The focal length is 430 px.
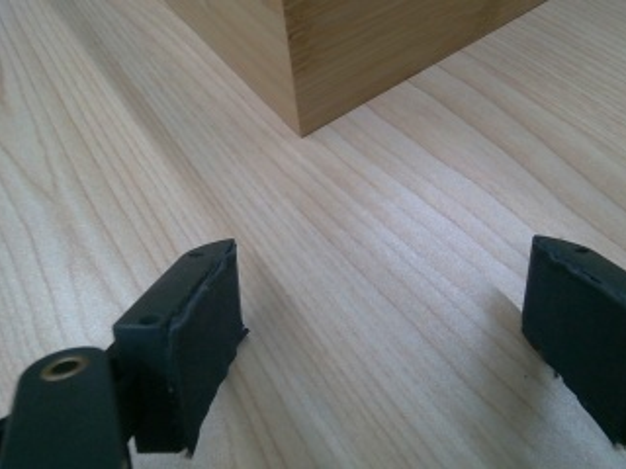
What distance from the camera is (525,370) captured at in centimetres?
9.5

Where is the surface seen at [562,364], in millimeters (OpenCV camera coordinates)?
(46, 24, 74)

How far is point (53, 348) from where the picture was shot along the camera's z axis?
107 millimetres

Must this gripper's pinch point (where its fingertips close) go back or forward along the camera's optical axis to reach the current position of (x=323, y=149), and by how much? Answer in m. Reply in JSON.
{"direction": "forward", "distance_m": 0.021}

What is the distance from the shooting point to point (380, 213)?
0.119 m

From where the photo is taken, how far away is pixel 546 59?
0.146 m

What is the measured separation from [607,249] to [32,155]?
171 mm

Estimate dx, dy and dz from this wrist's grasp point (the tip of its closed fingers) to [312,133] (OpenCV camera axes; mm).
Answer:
(-18, -38, 24)

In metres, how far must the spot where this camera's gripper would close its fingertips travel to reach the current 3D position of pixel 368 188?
0.023

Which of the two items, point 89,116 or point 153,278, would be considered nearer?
point 153,278

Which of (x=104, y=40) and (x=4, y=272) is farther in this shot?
(x=104, y=40)

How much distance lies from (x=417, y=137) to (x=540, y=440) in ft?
0.291

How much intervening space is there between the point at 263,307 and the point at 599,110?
12.5cm

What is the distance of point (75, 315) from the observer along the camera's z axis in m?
0.110

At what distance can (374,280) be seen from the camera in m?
0.109

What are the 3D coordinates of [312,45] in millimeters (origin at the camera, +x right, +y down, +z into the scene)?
(0, -49, 111)

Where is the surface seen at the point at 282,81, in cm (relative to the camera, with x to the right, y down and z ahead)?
(-0.8, -4.3, 12.1)

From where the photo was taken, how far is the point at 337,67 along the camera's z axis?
12.2 centimetres

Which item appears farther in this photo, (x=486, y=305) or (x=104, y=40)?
(x=104, y=40)

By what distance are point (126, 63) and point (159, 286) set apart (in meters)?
0.120

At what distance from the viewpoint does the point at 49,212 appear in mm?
127

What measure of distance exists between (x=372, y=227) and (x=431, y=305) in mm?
27

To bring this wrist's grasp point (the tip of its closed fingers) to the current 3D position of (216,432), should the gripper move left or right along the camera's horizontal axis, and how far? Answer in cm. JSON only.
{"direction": "left", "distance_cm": 3.9}

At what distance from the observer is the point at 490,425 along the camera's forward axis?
9.0 cm

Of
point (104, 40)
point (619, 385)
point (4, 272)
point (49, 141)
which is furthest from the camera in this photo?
point (104, 40)

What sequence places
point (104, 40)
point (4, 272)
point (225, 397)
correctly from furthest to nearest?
point (104, 40)
point (4, 272)
point (225, 397)

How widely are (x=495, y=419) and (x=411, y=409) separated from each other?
19mm
